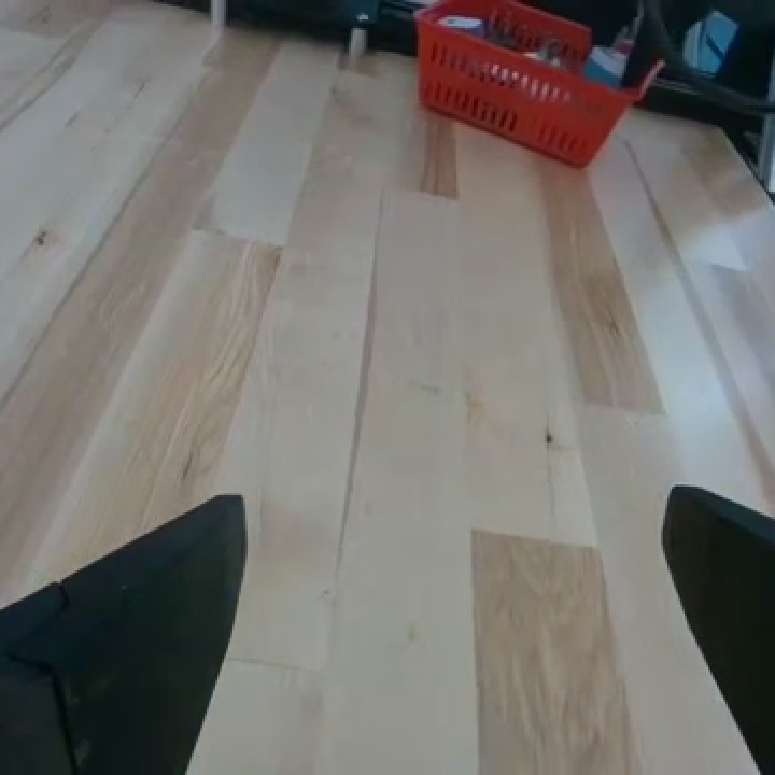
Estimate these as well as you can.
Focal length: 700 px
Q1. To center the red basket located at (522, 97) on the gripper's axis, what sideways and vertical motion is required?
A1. 6.6 cm to the right / 8.2 cm up.

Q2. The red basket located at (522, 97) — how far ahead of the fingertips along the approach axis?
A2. 38.8 cm.

